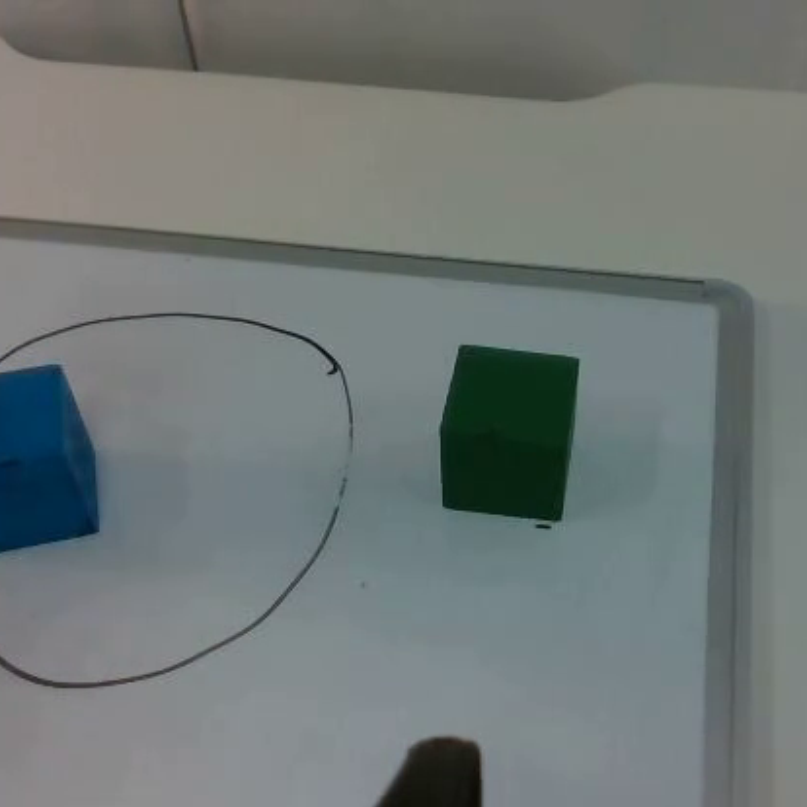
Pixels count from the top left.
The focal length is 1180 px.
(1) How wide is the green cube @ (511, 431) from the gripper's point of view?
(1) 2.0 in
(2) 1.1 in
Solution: 1
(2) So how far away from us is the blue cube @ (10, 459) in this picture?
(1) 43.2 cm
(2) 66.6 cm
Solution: 1
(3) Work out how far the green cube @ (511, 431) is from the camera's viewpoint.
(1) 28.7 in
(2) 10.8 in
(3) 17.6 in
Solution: 3
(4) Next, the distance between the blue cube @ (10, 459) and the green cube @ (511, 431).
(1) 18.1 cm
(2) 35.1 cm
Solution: 1
